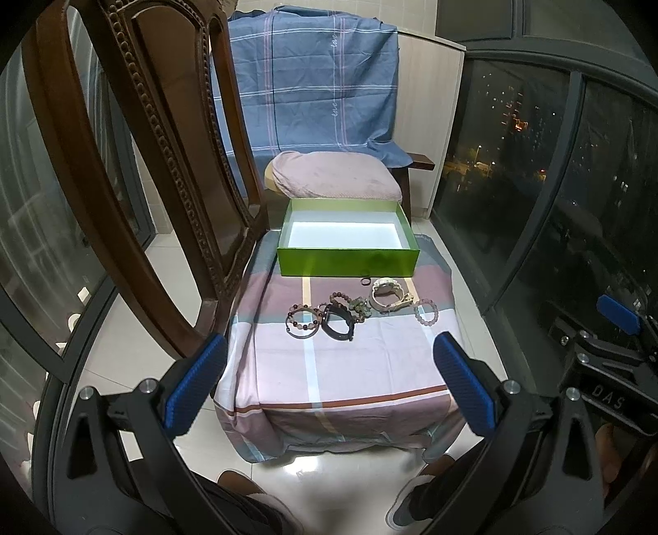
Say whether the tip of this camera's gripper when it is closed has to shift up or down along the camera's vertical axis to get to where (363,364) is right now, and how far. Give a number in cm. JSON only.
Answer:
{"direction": "down", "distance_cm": 12.3}

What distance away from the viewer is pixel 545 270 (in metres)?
0.62

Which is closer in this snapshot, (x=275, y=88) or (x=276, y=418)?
(x=276, y=418)

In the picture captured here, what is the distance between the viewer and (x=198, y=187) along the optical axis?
0.29 metres

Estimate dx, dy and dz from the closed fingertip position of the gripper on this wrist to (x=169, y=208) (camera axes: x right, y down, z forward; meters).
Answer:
(-0.188, -0.098, 0.119)

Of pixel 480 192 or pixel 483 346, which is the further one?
pixel 480 192

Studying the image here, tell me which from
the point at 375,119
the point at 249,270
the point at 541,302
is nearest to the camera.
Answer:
the point at 249,270

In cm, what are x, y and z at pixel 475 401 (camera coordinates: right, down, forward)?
(4.9, 4.7, 6.5)

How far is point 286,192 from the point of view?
2.171 feet

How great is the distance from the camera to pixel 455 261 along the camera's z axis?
1225mm

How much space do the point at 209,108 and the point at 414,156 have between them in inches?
41.28

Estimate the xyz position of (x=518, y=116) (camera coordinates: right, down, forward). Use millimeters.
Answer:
(747, -573, 662)

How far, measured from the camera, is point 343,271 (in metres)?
0.49

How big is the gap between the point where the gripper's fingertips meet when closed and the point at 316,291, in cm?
34.7

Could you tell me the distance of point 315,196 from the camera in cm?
63.7

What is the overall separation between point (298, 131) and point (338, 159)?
405 mm

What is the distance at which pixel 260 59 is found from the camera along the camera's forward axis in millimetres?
848

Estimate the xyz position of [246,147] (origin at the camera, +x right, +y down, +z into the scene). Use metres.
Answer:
(-0.167, -0.227, 0.451)

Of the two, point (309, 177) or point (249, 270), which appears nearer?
point (249, 270)

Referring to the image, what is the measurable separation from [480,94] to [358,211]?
38.62 inches

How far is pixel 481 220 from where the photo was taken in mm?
1021

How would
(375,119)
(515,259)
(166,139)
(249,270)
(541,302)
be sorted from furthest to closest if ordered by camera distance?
(375,119), (515,259), (541,302), (249,270), (166,139)

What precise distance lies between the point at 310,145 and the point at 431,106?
0.67m

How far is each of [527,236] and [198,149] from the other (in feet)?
3.17

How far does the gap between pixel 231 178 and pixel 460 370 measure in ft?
1.36

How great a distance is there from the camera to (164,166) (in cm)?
21.9

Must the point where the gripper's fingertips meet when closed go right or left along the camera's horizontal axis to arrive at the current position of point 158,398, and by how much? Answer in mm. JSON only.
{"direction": "left", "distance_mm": 55}
